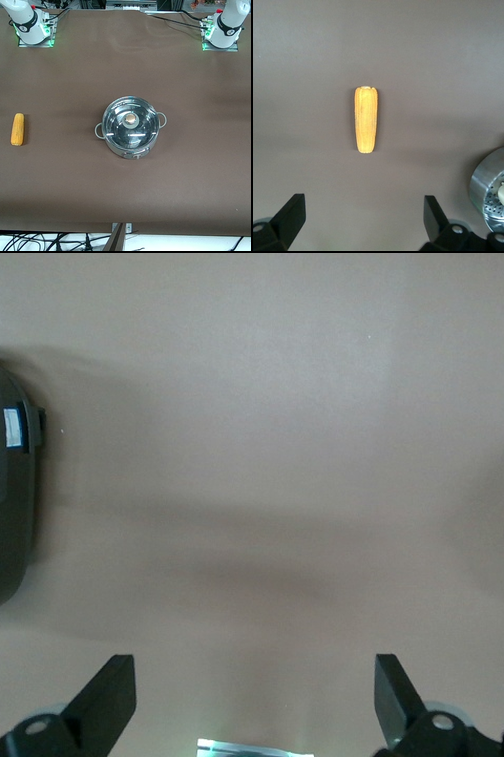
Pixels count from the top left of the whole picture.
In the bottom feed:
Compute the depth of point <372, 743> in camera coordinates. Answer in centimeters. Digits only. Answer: 65.3
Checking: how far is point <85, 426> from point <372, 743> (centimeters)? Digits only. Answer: 66.6
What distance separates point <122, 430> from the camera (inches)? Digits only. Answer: 22.9
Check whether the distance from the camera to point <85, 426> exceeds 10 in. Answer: Yes
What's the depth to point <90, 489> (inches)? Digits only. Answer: 23.7
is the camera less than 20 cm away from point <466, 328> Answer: No
